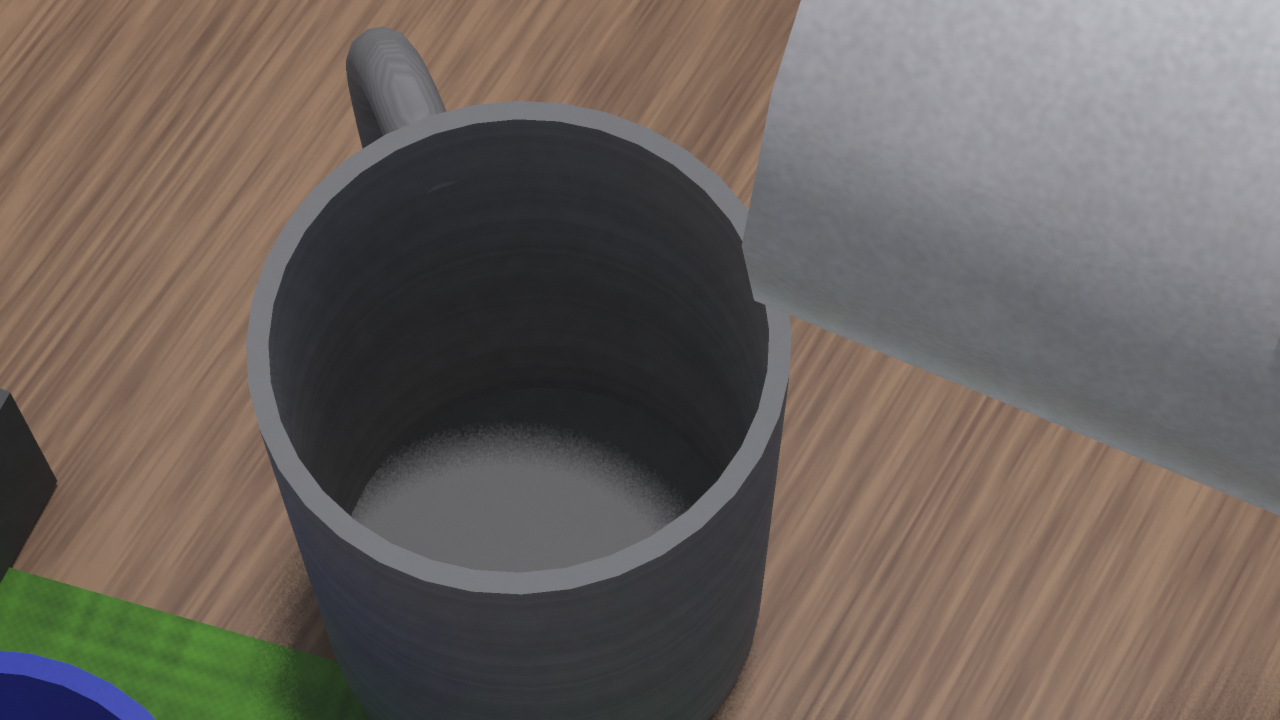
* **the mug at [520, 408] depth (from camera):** 0.450 m
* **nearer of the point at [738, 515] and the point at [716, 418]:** the point at [738, 515]
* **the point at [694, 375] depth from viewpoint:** 0.420 m
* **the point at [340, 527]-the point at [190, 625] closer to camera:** the point at [340, 527]
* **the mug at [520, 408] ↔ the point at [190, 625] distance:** 0.067 m
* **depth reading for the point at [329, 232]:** 0.369 m
